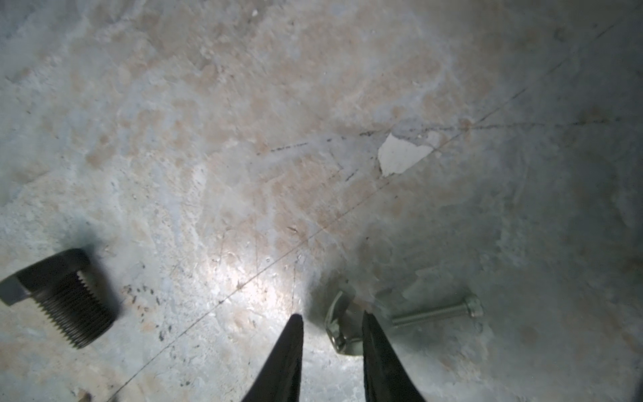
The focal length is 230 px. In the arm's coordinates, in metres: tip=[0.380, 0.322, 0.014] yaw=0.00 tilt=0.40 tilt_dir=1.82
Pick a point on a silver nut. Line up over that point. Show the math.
Silver nut: at (343, 327)
Where the gripper would land: (328, 315)
Gap right in the picture: about 0.007 m
Gap up in the picture: about -0.005 m
Picture right, in the arm's axes = (cos(yaw), sin(yaw)) = (cos(0.00), sin(0.00)) = (1.000, 0.000)
Picture up, in the arm's axes = (-sin(yaw), cos(yaw)) = (0.000, 1.000)
Move = gap right * picture right + gap up * picture up = 0.007 * (1.000, 0.000) + (-0.005) * (0.000, 1.000) = (0.007, -0.005) m
Goal = tip + move = (0.380, 0.322) + (0.007, -0.005) = (0.387, 0.317) m
Length of the move = sqrt(0.007^2 + (-0.005)^2) = 0.009 m
Lined up before the move (within 0.02 m)? 0.009 < 0.02, so yes
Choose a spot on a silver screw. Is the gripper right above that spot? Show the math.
Silver screw: at (437, 312)
Where the gripper would land: (328, 315)
Gap right in the picture: about 0.049 m
Gap up in the picture: about 0.004 m
Picture right, in the arm's axes = (cos(yaw), sin(yaw)) = (cos(0.00), sin(0.00)) = (1.000, 0.000)
Picture up, in the arm's axes = (-sin(yaw), cos(yaw)) = (0.000, 1.000)
Move = gap right * picture right + gap up * picture up = 0.049 * (1.000, 0.000) + 0.004 * (0.000, 1.000) = (0.049, 0.004) m
Goal = tip + move = (0.380, 0.322) + (0.049, 0.004) = (0.429, 0.326) m
Length of the move = sqrt(0.049^2 + 0.004^2) = 0.049 m
Lined up (within 0.02 m)? 0.049 >= 0.02, so no
